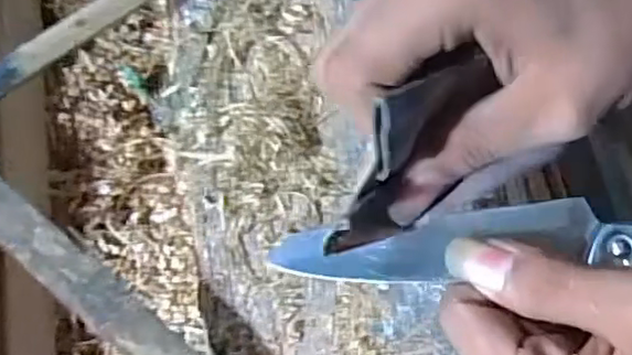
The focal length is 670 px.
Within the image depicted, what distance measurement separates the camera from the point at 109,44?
28.41 inches

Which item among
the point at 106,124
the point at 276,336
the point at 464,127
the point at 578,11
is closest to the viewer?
the point at 578,11

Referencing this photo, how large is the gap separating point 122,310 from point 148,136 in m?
0.436

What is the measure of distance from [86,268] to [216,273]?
2.08 inches

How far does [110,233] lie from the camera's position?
2.158 ft

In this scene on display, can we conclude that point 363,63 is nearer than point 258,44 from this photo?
Yes

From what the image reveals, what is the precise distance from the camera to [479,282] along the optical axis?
8.29 inches

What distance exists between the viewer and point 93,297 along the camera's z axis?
29.2 cm

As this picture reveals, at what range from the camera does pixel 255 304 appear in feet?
0.985

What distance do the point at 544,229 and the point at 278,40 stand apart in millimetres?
160

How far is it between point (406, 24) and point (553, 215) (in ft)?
0.263

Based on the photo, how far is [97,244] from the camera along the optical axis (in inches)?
25.67

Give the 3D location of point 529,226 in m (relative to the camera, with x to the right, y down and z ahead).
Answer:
(0.070, 0.016, 0.215)

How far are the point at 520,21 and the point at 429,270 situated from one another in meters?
0.086

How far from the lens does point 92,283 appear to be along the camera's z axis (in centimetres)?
29.3

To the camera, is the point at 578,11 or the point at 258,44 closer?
the point at 578,11

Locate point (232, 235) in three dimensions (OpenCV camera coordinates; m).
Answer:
(-0.037, 0.026, 0.308)

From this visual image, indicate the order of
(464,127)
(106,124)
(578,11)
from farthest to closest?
(106,124), (464,127), (578,11)

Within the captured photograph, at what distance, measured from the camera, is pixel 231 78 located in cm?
32.0

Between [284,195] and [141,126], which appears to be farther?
[141,126]

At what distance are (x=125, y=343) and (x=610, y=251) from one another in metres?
0.192

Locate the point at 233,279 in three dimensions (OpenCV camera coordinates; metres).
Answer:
(-0.036, 0.045, 0.304)

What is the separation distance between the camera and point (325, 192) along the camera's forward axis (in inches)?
11.79
